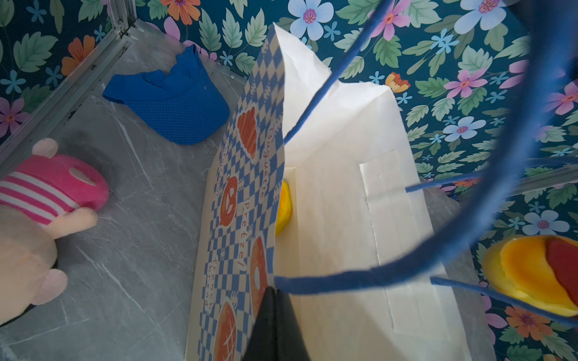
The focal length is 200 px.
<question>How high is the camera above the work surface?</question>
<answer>36.9 cm.</answer>
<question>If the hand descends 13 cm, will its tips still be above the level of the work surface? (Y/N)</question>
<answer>Y.</answer>
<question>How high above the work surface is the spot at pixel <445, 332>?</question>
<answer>25.9 cm.</answer>
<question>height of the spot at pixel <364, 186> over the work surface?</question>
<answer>22.6 cm.</answer>
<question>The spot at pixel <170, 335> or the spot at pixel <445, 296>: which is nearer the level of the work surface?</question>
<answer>The spot at pixel <170, 335>.</answer>
